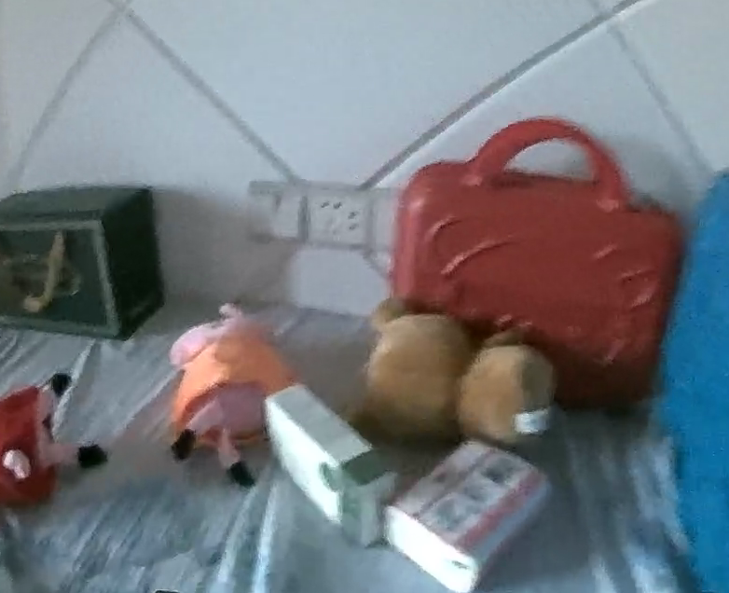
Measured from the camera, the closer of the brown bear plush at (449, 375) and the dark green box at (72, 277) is the brown bear plush.
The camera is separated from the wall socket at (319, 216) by 74.4 centimeters.
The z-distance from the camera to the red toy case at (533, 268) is 54.9 centimeters.
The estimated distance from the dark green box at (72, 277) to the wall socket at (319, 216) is 34.1 centimeters.
